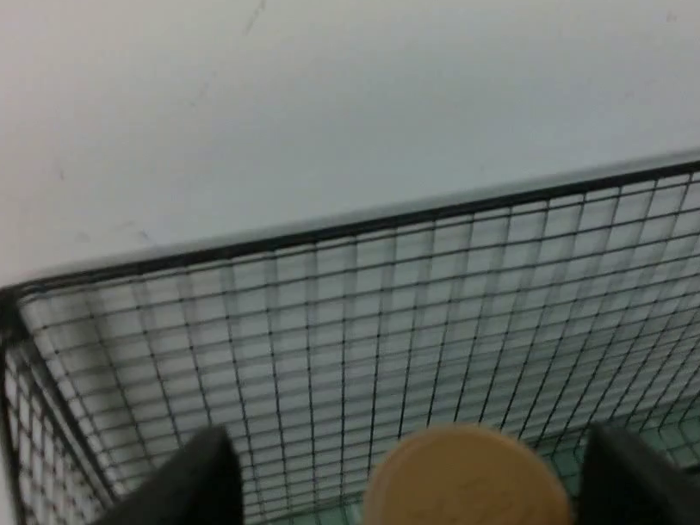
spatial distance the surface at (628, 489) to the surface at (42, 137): 168mm
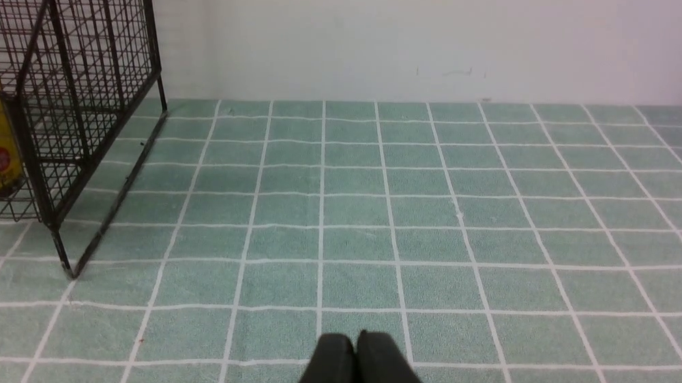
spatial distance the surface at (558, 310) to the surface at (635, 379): 56mm
